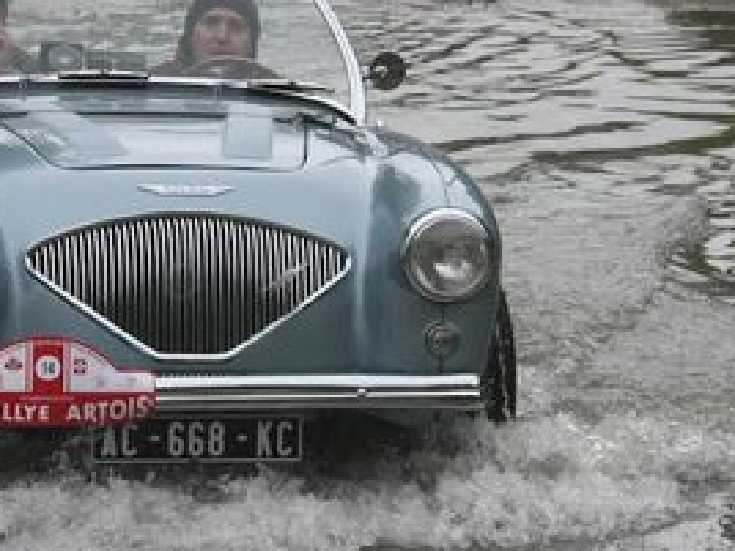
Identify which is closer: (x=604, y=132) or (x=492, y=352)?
(x=492, y=352)

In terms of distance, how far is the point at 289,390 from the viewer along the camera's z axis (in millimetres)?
14508

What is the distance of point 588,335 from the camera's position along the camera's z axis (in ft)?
62.6

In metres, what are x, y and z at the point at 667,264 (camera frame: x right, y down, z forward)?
(1.13, -0.04, 21.18)

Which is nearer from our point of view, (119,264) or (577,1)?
(119,264)

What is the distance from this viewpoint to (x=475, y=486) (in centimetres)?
1486

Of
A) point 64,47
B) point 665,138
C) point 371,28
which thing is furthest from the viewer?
point 371,28

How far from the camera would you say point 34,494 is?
563 inches

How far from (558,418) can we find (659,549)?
2455mm

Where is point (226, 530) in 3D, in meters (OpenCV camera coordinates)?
(-0.35, 0.64, 13.98)

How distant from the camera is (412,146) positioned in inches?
664

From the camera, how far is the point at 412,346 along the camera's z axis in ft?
48.9

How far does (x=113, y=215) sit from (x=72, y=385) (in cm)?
65

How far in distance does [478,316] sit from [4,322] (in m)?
1.37

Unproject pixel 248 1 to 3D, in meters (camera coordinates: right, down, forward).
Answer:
(-0.40, -0.93, 19.04)

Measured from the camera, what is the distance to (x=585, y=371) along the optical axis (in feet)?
59.3

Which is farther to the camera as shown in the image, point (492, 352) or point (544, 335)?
point (544, 335)

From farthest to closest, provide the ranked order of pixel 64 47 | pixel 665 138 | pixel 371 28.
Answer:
pixel 371 28
pixel 665 138
pixel 64 47

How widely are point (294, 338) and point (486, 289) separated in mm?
703

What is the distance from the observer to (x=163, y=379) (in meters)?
14.4

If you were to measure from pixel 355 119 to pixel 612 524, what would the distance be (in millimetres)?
3791

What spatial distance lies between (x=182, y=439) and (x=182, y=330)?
29 centimetres

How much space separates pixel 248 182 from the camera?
15255 millimetres
